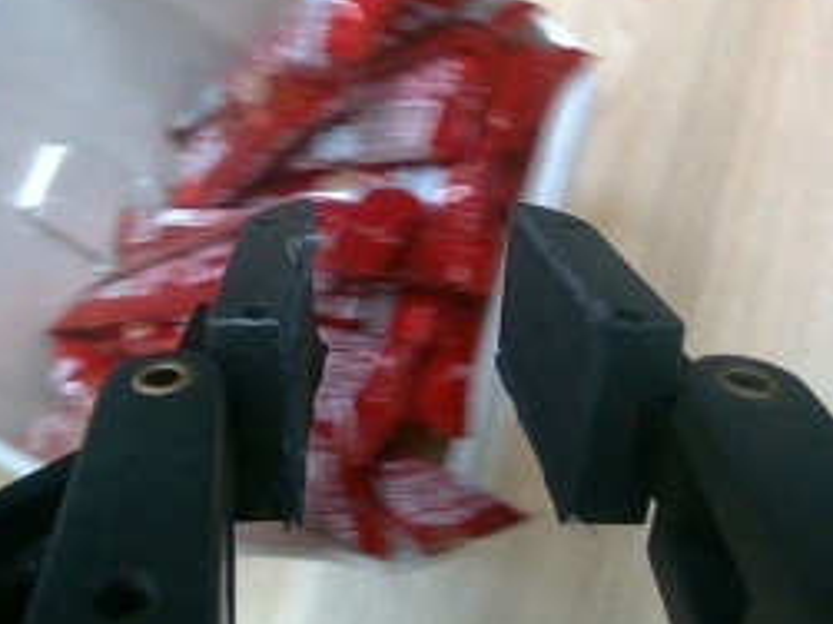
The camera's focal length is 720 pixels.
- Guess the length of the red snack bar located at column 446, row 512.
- Approximately 23 millimeters.
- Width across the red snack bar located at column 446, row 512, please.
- That'd be about 14 millimeters.
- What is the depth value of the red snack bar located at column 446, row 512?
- Approximately 138 millimeters.
